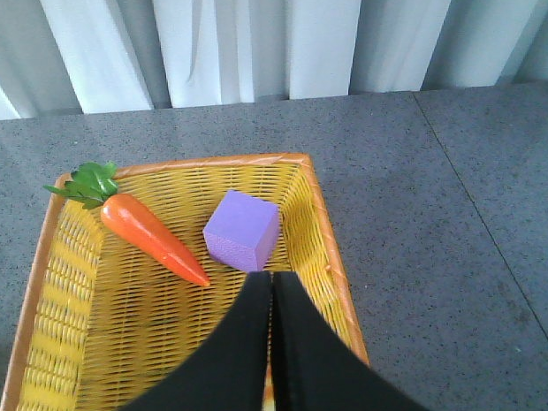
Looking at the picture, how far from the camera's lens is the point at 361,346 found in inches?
14.68

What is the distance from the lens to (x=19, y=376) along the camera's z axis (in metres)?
0.347

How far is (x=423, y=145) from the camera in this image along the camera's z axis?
62.4cm

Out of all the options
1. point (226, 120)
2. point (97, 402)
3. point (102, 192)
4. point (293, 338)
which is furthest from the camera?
point (226, 120)

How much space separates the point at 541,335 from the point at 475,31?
0.435 meters

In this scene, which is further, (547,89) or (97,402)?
(547,89)

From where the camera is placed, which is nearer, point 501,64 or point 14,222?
point 14,222

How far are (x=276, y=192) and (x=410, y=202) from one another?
17.6cm

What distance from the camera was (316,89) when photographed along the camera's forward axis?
0.670 meters

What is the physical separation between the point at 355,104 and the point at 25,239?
1.603 feet

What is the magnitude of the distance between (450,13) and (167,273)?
537mm

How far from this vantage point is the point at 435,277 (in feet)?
1.615

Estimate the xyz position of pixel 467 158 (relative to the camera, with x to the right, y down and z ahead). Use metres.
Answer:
(0.269, -0.065, 0.611)

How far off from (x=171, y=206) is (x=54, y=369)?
7.96 inches

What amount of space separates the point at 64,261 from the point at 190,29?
1.054 feet

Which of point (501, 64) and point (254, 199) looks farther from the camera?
point (501, 64)

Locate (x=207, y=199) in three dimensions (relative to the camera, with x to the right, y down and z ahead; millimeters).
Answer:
(-79, -7, 516)

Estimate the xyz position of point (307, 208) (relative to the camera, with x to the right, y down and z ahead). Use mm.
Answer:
(37, 3, 483)

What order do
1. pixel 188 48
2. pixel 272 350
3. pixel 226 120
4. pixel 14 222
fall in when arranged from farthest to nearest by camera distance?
1. pixel 226 120
2. pixel 188 48
3. pixel 14 222
4. pixel 272 350

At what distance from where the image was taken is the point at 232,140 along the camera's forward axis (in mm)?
619

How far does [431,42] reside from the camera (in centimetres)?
63.6

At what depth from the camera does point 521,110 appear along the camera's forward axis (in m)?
0.678

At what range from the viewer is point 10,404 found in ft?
1.093
